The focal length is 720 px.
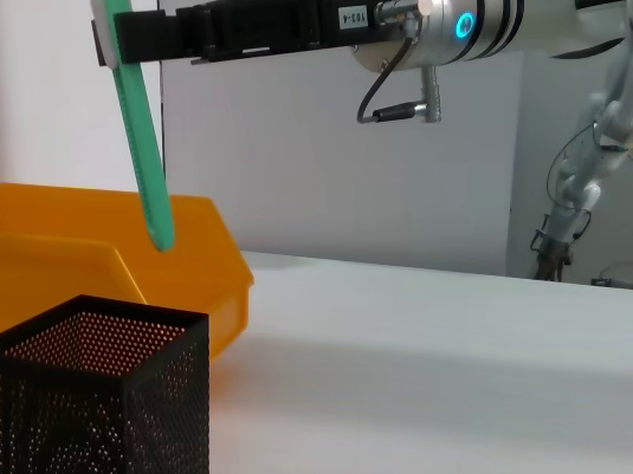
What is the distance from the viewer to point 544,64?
6.959 feet

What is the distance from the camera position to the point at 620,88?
1856 mm

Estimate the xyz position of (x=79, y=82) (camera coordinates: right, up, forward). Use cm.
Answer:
(-22.4, 14.7, 68.3)

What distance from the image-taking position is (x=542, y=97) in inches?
84.27

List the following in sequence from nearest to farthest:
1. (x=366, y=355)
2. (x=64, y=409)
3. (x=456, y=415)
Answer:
(x=64, y=409) → (x=456, y=415) → (x=366, y=355)

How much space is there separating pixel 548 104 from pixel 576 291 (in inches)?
60.96

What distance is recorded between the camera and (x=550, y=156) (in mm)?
2166

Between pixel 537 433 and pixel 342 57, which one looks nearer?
pixel 537 433

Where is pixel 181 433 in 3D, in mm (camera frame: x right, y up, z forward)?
(-59, -86, 319)

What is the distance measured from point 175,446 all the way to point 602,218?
2.04 m

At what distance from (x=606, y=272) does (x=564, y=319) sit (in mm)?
1669

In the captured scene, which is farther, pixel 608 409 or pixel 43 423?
pixel 608 409

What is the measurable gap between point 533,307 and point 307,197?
0.947 feet

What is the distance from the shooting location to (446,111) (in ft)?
2.56

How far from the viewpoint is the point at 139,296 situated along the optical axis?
41.0 cm

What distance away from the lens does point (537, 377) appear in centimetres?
52.8

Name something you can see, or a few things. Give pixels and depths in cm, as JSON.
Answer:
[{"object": "white wall", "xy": [328, 148], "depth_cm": 81.4}]

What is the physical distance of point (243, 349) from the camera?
0.57m
